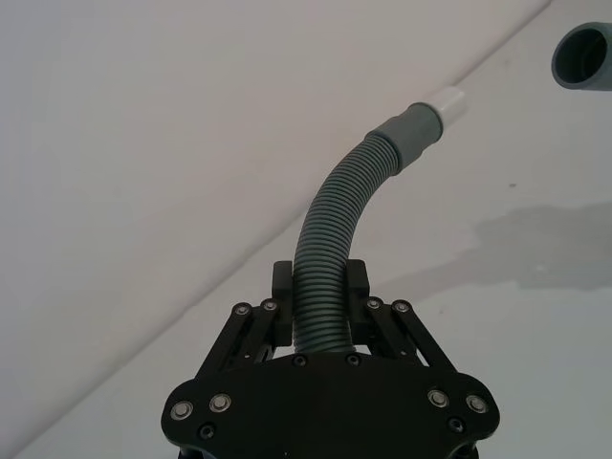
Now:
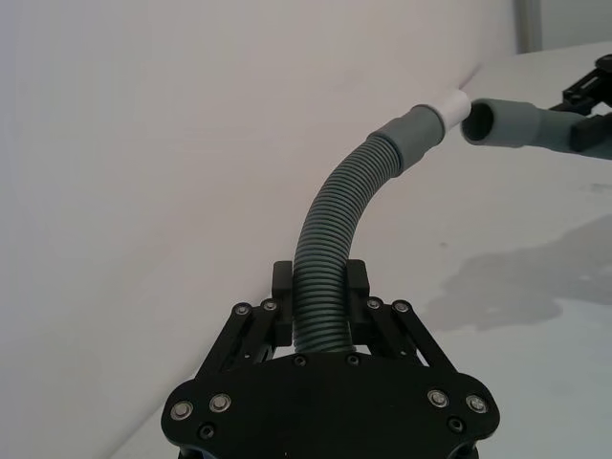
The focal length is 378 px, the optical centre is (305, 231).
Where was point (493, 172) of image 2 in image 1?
[585, 105]
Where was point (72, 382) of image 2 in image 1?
[72, 291]
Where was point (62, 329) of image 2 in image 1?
[60, 226]
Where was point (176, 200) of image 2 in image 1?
[207, 84]
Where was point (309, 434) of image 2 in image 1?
on the gripper
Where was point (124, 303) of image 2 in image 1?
[137, 206]
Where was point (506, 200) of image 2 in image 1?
[601, 138]
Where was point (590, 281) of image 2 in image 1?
out of view
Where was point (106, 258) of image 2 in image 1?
[117, 146]
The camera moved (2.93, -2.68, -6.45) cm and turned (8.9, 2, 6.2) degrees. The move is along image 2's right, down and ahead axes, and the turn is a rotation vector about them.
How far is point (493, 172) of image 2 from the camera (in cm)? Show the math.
Match in image 1: (585, 105)
Lens distortion: small
Without the rotation = (585, 105) rotated by (-8.9, -2, -6.2) degrees = (543, 143)
Disparity in x = 543 - 493 = 50 px
Pixels from centre = 543 - 305 = 238 px
Depth = (focal length × move right - pixels from centre × move ahead) / disparity = (378 × 2.93 - 238 × (-6.45)) / 50 = (1107.54 - (-1535.1)) / 50 = 2642.64 / 50 = 52.9 cm
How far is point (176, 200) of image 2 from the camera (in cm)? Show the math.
Match in image 1: (207, 84)
Lens distortion: small
Without the rotation = (207, 84) rotated by (-8.9, -2, -6.2) degrees = (186, 159)
Disparity in y = 159 - 200 = -41 px
Pixels from centre = 159 - 231 = -72 px
Depth = (focal length × move down - pixels from centre × move ahead) / disparity = (378 × (-2.68) - (-72) × (-6.45)) / (-41) = (-1013.04 - 464.4) / (-41) = -1477.44 / (-41) = 36.0 cm
